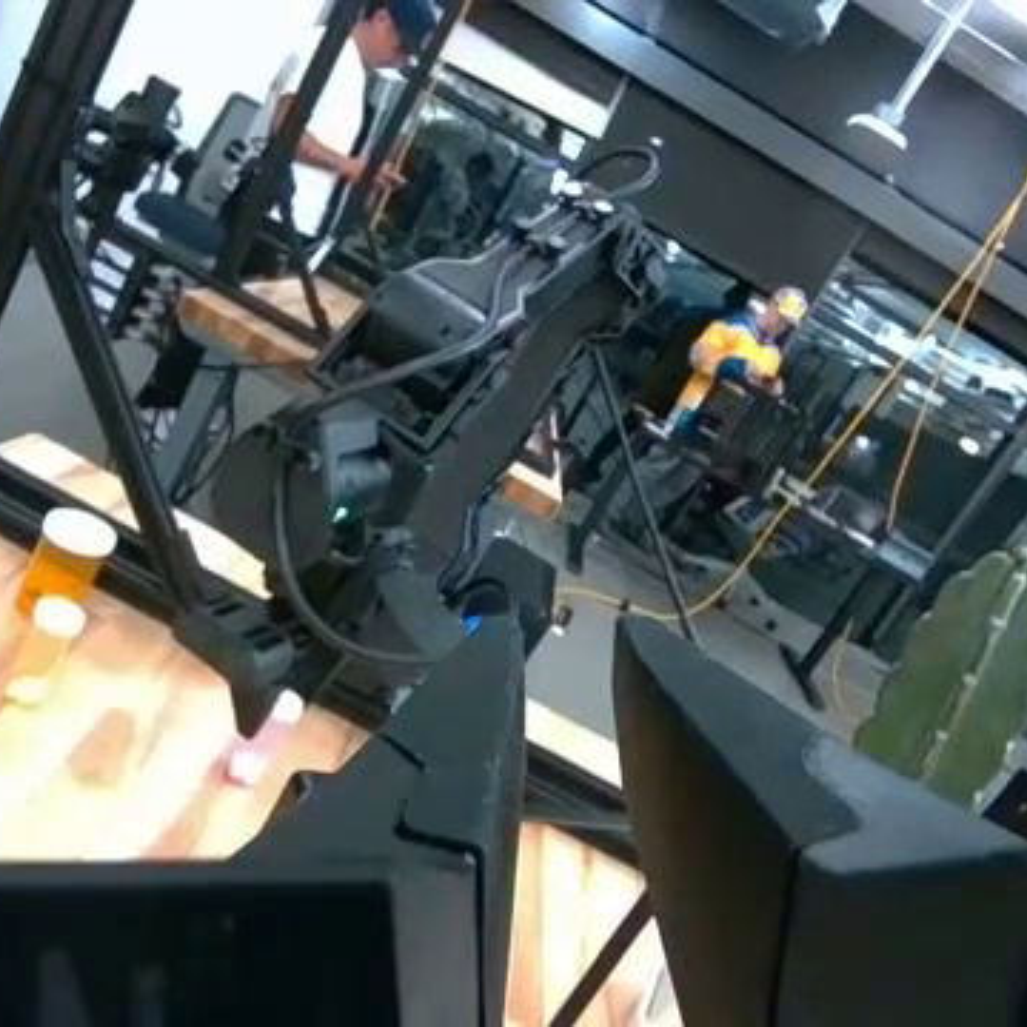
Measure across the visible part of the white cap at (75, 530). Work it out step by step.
Actual span ≈ 4.6 cm
Edges: (46, 516), (112, 549)
Span in pixels = √((112 − 46)² + (549 − 516)²) = 74 px
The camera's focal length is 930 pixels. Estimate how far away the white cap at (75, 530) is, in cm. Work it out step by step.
Distance = focal length × actual span / span in pixels = 930 × 4.6 / 74 = 57.8 cm
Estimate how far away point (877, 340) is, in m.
4.399
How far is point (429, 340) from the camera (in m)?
0.461
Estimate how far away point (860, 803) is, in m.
0.065
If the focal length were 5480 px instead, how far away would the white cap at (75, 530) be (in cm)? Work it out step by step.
Distance = focal length × actual span / span in pixels = 5480 × 4.6 / 74 = 340.6 cm
